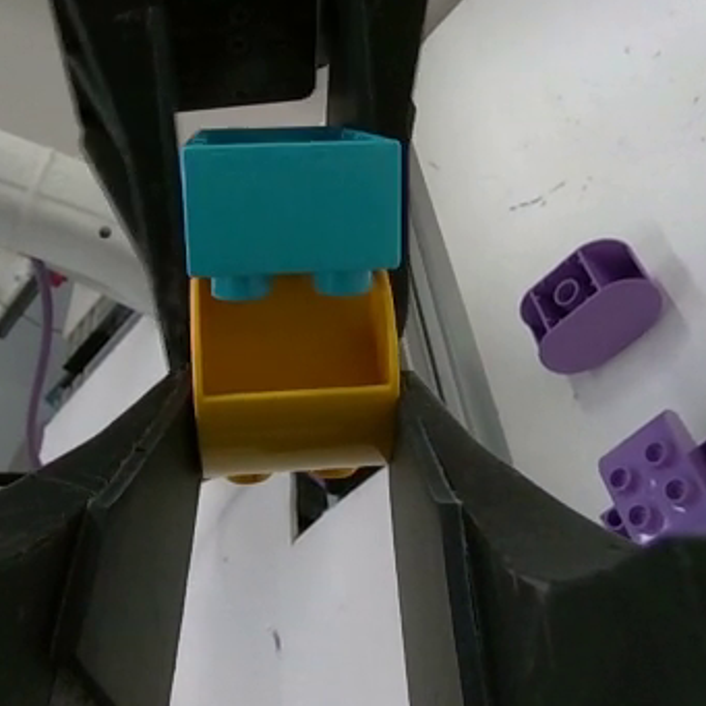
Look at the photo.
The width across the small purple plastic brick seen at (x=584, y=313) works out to 6 cm.
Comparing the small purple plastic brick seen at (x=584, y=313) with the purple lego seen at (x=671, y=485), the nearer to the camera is the purple lego.
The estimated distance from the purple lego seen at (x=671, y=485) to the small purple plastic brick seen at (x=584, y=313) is 11 cm.
